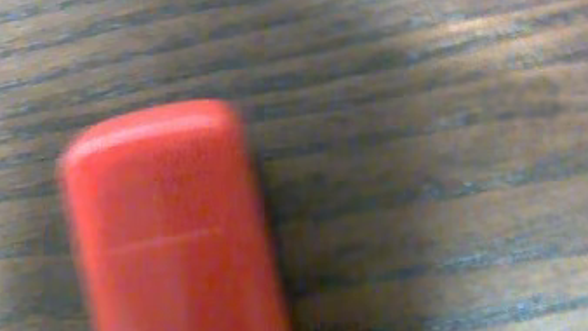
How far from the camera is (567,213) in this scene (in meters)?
0.097

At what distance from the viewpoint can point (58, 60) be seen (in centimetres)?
10.2

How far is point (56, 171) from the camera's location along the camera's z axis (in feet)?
0.329

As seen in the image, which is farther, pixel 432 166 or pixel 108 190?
pixel 432 166

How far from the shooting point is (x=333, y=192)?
9.8 cm

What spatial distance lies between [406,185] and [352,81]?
0.067 feet

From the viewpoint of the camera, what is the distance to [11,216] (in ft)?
0.328

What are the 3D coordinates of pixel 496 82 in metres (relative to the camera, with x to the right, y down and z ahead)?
(0.034, -0.014, 0.099)

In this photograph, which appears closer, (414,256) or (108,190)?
(108,190)

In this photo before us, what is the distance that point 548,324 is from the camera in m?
0.095

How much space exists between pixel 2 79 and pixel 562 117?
0.325 ft

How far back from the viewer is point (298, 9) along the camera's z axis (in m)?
0.101

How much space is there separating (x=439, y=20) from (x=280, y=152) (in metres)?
0.035

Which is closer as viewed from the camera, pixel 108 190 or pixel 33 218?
pixel 108 190

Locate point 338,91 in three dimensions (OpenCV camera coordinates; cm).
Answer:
(0.8, -1.3, 10.0)

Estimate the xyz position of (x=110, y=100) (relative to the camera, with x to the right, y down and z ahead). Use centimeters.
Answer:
(-3.3, -1.2, 10.1)

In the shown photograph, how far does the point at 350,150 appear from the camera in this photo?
0.325 feet

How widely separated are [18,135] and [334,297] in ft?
0.210

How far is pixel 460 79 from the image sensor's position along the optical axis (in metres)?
0.099

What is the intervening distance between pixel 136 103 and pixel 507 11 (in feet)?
0.217
